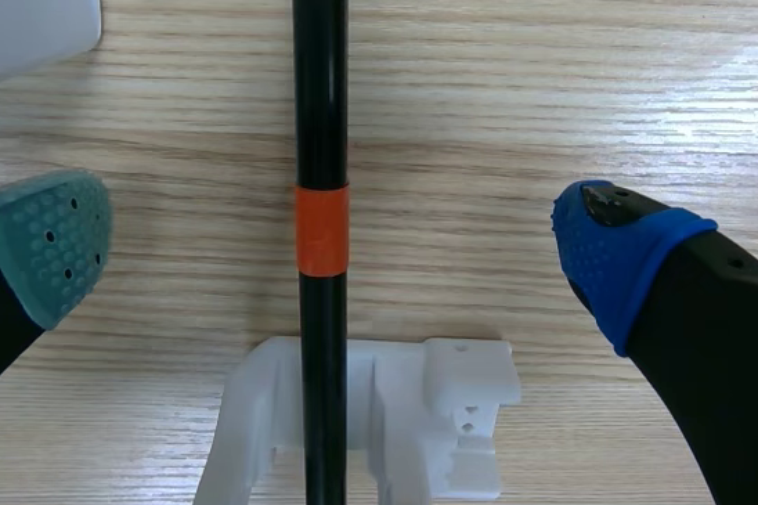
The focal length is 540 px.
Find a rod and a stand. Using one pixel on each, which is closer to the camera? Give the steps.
Rod: pixel (318, 58), depth ≈ 10.3 cm
Stand: pixel (443, 417), depth ≈ 15.0 cm
Compare the depths: 10.3 < 15.0
Closer: rod
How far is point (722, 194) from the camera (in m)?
0.154
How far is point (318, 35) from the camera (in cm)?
10.2
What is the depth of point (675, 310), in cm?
8.1
